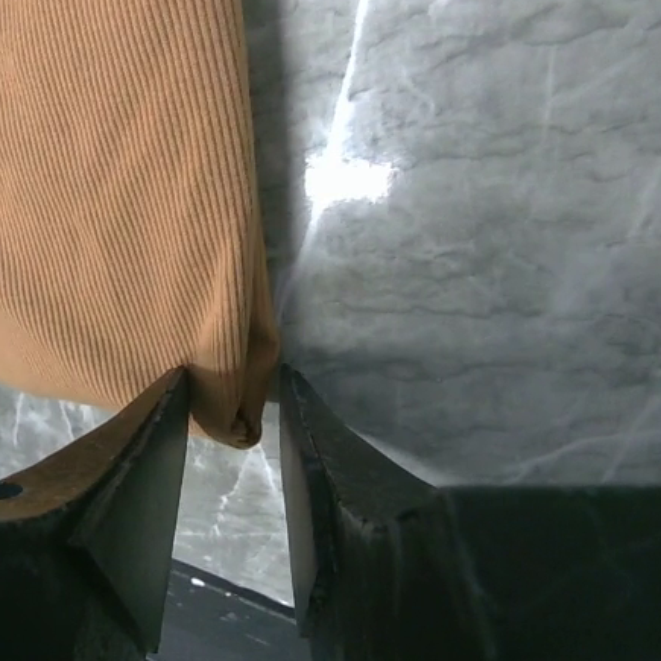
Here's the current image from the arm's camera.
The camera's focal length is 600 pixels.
For the fingertips to be even with the ribbed tan cloth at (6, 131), the arm must advance 1.8 inches.
